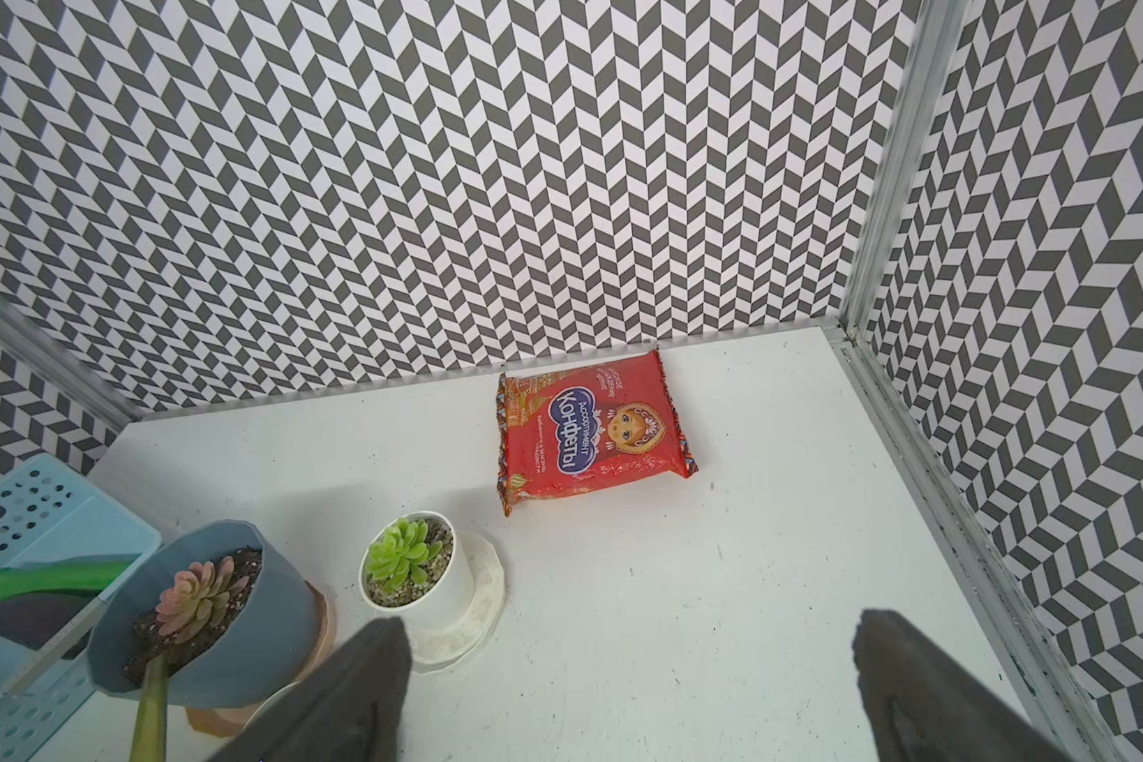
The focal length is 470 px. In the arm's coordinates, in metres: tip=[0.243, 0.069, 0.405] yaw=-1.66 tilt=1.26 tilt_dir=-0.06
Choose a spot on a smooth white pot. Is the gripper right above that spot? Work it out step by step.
Smooth white pot: at (435, 612)
Spot straight below the gripper: below the image
Error right in the image ≈ -0.188 m
Error up in the image ≈ 0.125 m
Image right, in the arm's axes = (cos(yaw), sin(yaw)) = (cos(-1.66), sin(-1.66)) = (-0.089, -0.996)
Image up, in the arm's axes = (-sin(yaw), cos(yaw)) = (0.996, -0.089)
Move = error right × image right + error up × image up = -0.188 × (-0.089, -0.996) + 0.125 × (0.996, -0.089) = (0.141, 0.176) m
Target = tip + move = (0.243, 0.069) + (0.141, 0.176) = (0.384, 0.245) m
Length of the move = √(0.141² + 0.176²) = 0.226 m
Lined up (within 0.02 m)? 0.226 ≥ 0.02, so no
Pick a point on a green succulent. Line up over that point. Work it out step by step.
Green succulent: at (398, 550)
Spot straight below the gripper: below the image
Error right in the image ≈ -0.223 m
Error up in the image ≈ 0.165 m
Image right, in the arm's axes = (cos(yaw), sin(yaw)) = (cos(-1.66), sin(-1.66)) = (-0.089, -0.996)
Image up, in the arm's axes = (-sin(yaw), cos(yaw)) = (0.996, -0.089)
Move = error right × image right + error up × image up = -0.223 × (-0.089, -0.996) + 0.165 × (0.996, -0.089) = (0.184, 0.207) m
Target = tip + move = (0.243, 0.069) + (0.184, 0.207) = (0.427, 0.276) m
Length of the move = √(0.184² + 0.207²) = 0.277 m
Already lined up (within 0.02 m)? 0.277 ≥ 0.02, so no
